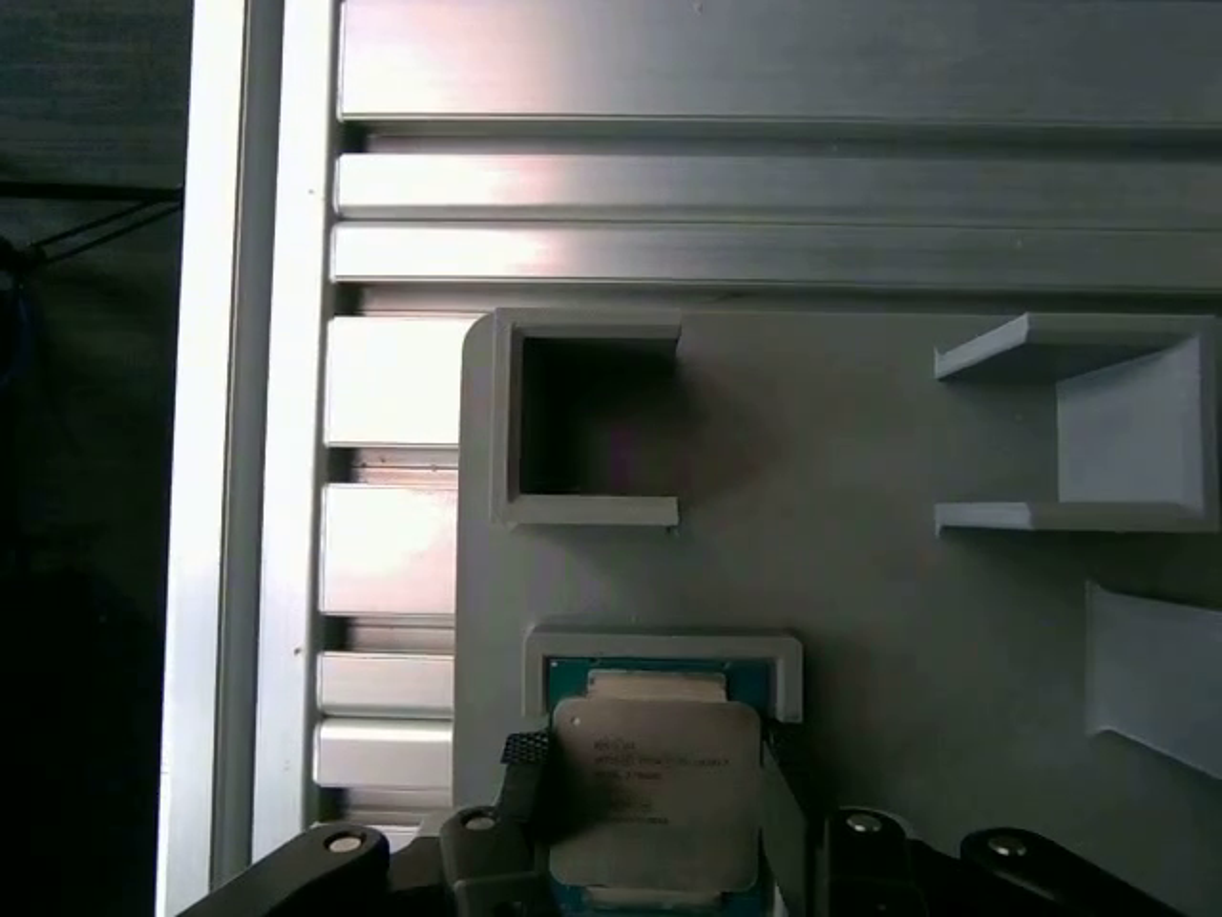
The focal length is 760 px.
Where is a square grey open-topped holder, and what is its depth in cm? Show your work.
Location: (1135, 447)
Endpoints: (1076, 316), (1076, 530)
Size in the image = 530 − 316 = 214 px
Physical size ≈ 3.8 cm
Depth = focal length × physical size / size in the image = 760 × 3.8 / 214 = 13.5 cm
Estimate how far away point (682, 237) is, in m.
0.181
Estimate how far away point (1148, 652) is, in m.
0.151
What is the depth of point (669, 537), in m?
0.171
